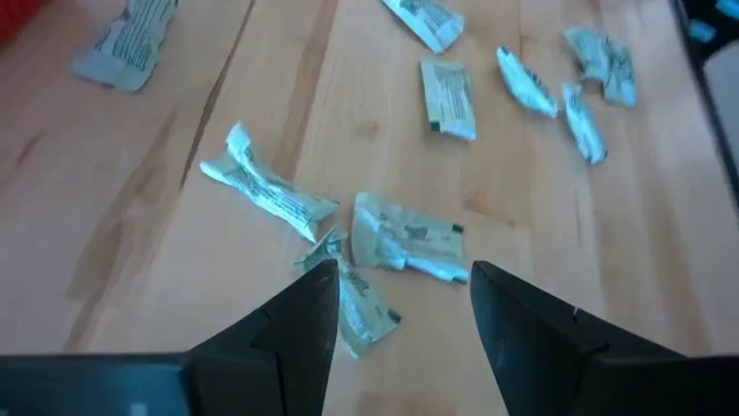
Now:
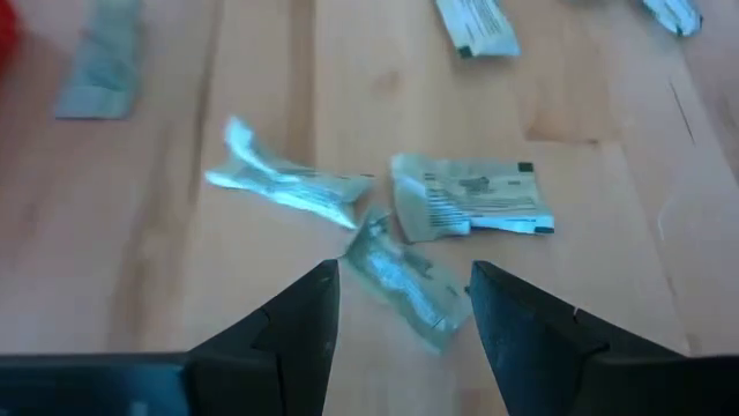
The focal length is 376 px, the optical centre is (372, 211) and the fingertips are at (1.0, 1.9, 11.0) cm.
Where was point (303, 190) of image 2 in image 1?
[282, 200]
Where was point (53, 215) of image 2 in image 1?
[46, 162]
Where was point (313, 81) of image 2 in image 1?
[309, 112]
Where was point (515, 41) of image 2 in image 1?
[474, 129]
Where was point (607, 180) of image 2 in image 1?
[514, 255]
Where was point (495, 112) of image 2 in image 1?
[446, 179]
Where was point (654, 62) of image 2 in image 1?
[567, 176]
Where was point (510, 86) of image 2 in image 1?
[462, 162]
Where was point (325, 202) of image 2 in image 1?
[297, 215]
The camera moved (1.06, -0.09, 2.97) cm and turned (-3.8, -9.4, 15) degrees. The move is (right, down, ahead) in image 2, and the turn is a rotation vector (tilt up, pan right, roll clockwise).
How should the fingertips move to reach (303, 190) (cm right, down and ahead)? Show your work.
Same point in image 1: (282, 200)
Lens distortion: small
With the camera's turn undone = (282, 200) rotated by (3.8, 9.4, -15) degrees = (342, 191)
Disparity in x = 342 − 303 = 39 px
Pixels from centre = 342 − 372 = -30 px
Depth = (focal length × move right − pixels from centre × move ahead) ÷ disparity = (376 × 1.06 − (-30) × 2.97) ÷ 39 = (398.56 − (-89.1)) ÷ 39 = 487.66 ÷ 39 = 12.5 cm
Right of the camera = (x − centre x) × depth ÷ focal length = (303 − 372) × 12.5 ÷ 376 = -2.3 cm
Down from the camera = (y − centre y) × depth ÷ focal length = (190 − 211) × 12.5 ÷ 376 = -0.7 cm
Offset = (right, down, depth) − fingertips = (-2.3, -0.7, 12.5) − (1.0, 1.9, 11.0) = (-3.3, -2.6, 1.5) cm
Between the fingers? no
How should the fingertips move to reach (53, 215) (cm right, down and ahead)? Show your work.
Same point in image 1: (46, 162)
Lens distortion: small
With the camera's turn undone = (46, 162) rotated by (3.8, 9.4, -15) degrees = (136, 213)
Disparity in x = 136 − 53 = 83 px
Pixels from centre = 136 − 372 = -236 px
Depth = (focal length × move right − pixels from centre × move ahead) ÷ disparity = (376 × 1.06 − (-236) × 2.97) ÷ 83 = (398.56 − (-700.92)) ÷ 83 = 1099.48 ÷ 83 = 13.2 cm
Right of the camera ≈ -11.4 cm
Down from the camera ≈ 0.1 cm
Offset = (right, down, depth) − fingertips = (-11.4, 0.1, 13.2) − (1.0, 1.9, 11.0) = (-12.4, -1.8, 2.2) cm
Between the fingers? no
